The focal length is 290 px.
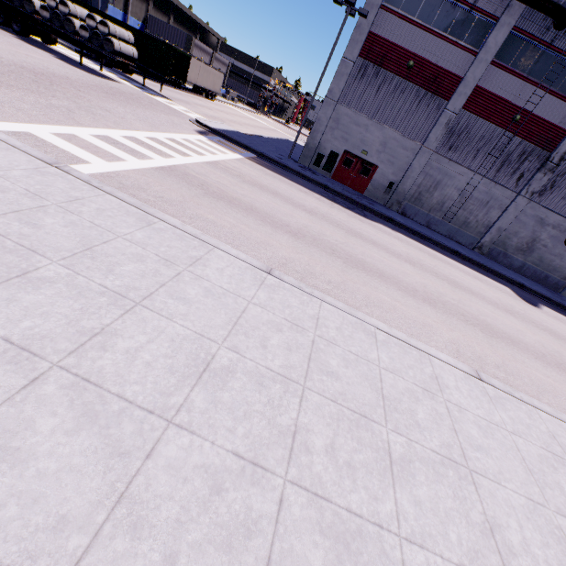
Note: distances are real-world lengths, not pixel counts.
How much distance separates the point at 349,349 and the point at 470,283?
12.6 m

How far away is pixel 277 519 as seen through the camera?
8.32 ft

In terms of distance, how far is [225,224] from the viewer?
26.6ft

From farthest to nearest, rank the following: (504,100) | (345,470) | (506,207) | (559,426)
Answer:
1. (506,207)
2. (504,100)
3. (559,426)
4. (345,470)

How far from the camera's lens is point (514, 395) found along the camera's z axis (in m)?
6.17

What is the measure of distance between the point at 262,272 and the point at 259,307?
1254mm

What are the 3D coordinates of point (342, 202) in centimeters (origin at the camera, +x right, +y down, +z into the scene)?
(381, -515, 1880)

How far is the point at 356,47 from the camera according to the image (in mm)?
20236

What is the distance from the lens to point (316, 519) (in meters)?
2.66

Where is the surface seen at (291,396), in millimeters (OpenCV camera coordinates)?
(105, 1449, 3722)

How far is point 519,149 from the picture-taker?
20830 millimetres

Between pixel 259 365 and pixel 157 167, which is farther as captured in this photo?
pixel 157 167

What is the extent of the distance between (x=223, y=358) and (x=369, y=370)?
250 centimetres

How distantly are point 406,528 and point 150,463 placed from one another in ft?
8.51

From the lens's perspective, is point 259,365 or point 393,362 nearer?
point 259,365

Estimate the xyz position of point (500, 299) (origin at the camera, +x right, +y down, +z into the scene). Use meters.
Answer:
(10.77, 0.82, 14.52)

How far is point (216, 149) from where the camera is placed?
1599 centimetres

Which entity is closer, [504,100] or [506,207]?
[504,100]

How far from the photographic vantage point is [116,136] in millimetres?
10584

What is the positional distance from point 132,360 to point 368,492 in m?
2.91

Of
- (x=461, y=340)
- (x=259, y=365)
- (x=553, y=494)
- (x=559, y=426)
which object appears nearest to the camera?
(x=259, y=365)

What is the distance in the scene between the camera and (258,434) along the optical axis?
3.12 m

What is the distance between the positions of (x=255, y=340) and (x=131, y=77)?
32890mm
